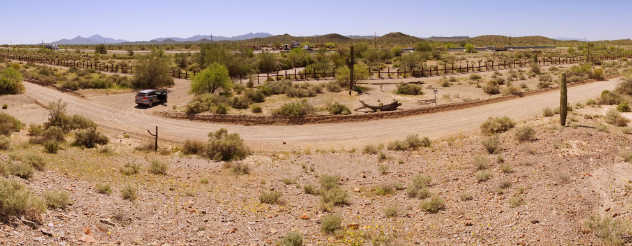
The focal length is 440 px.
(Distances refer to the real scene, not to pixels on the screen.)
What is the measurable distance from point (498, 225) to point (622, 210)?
3.13 metres

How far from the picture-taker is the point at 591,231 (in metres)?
10.1

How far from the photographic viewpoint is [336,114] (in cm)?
2992

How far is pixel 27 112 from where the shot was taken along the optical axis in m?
30.8

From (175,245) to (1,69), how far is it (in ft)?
192

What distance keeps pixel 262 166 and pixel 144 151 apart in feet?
21.0

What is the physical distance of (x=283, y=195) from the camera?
1478 centimetres

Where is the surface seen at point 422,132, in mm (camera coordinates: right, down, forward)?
(6066, 565, 25188)

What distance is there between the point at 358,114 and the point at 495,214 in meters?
18.0

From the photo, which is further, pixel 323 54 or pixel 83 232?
pixel 323 54

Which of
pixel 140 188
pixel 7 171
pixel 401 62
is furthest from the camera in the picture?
pixel 401 62

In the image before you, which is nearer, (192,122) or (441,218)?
(441,218)

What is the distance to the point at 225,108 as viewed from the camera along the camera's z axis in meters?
30.8

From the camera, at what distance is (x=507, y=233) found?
1055cm

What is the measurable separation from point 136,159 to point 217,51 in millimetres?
39420

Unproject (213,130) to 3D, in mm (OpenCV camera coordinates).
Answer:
(-6235, 447, 26859)

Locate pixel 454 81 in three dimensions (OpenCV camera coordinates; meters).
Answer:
(14.48, -4.31, 46.25)

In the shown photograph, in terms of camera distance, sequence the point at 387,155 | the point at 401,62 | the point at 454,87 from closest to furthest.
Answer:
1. the point at 387,155
2. the point at 454,87
3. the point at 401,62

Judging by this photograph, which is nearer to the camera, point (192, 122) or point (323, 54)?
point (192, 122)

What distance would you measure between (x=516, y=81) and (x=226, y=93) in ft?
94.0

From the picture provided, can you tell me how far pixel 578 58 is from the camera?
75.1 metres

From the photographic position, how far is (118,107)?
34656 millimetres

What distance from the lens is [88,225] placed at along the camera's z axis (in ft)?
33.7
